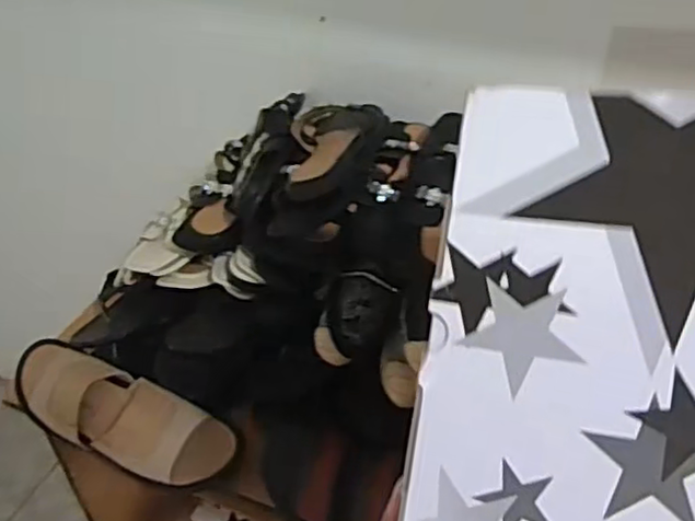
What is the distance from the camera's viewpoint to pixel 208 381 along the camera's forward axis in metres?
0.889

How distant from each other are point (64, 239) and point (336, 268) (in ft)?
3.196

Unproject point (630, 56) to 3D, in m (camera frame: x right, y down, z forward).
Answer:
(0.312, -0.225, 0.800)

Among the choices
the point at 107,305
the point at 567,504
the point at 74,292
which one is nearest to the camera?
the point at 567,504

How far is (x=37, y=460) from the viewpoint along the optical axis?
1.604 metres

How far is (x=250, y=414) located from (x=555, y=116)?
2.097 ft

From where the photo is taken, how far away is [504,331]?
1.075 feet

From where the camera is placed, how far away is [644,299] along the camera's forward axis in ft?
1.058

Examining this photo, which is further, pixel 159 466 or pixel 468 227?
pixel 159 466

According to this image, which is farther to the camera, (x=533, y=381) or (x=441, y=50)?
(x=441, y=50)

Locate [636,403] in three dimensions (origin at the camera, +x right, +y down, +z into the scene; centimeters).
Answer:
(12.2, 6.0, 30.5)

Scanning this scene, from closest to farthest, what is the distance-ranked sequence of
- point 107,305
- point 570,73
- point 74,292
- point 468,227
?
1. point 468,227
2. point 570,73
3. point 107,305
4. point 74,292

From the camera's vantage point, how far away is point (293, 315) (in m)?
0.916

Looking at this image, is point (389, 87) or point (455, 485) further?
point (389, 87)

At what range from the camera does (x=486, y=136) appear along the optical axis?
0.369 metres

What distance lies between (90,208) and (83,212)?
0.058ft

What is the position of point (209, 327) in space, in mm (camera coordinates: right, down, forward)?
(-173, 84, 909)

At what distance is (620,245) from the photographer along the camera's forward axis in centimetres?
33.6

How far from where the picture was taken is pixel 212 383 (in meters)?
0.889

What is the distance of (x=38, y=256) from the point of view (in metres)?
1.623

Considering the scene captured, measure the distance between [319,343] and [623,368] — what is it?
1.743 feet

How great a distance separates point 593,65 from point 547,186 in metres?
0.524

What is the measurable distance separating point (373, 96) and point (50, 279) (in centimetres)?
105.3
